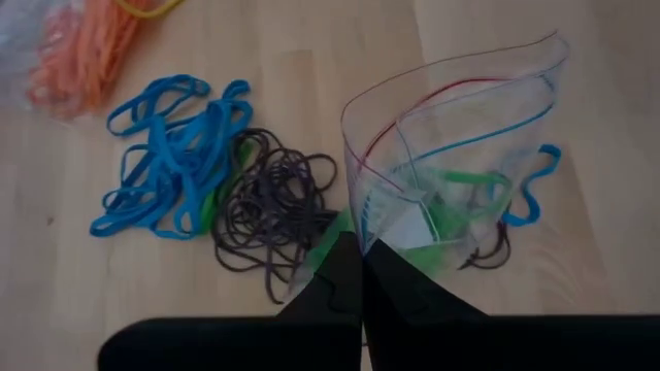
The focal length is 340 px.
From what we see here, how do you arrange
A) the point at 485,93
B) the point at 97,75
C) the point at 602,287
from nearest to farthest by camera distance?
the point at 602,287 → the point at 485,93 → the point at 97,75

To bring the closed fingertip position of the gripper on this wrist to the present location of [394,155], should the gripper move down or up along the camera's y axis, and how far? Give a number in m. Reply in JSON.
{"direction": "up", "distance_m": 0.043}

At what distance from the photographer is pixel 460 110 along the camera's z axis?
243 millimetres

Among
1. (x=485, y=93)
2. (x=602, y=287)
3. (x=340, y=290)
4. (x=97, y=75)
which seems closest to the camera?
(x=340, y=290)

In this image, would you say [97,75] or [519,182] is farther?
[97,75]

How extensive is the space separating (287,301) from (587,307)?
0.635 ft

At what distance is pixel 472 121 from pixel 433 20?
0.092 metres

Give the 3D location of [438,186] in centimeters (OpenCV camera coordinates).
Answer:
(7.3, -0.2, 22.9)

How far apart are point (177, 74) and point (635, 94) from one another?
34.4 centimetres

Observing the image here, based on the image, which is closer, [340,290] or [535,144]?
[340,290]

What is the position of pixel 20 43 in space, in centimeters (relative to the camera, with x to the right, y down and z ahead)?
(-27.8, -12.9, 29.5)

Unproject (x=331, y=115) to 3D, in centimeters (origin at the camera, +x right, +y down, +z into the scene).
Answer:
(-0.1, -5.6, 25.7)

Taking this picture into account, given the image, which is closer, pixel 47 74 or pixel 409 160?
pixel 409 160

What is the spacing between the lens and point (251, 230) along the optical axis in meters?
0.237

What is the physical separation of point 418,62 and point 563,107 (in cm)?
10.9

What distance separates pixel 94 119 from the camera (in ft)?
0.919

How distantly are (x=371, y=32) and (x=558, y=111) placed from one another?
15.2cm

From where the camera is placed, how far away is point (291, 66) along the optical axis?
270mm

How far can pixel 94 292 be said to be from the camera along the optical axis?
24.7cm

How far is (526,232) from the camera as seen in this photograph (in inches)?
8.75

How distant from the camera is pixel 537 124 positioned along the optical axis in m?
0.237

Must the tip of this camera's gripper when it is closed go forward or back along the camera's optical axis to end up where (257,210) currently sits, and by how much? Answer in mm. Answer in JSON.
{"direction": "forward", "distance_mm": 126}

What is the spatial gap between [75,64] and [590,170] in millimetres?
399

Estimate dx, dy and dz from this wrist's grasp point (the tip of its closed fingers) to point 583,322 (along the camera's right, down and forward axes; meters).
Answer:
(0.017, -0.005, -0.074)

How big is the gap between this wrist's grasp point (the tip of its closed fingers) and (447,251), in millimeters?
128

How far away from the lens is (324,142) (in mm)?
252

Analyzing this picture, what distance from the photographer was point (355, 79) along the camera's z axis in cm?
26.1
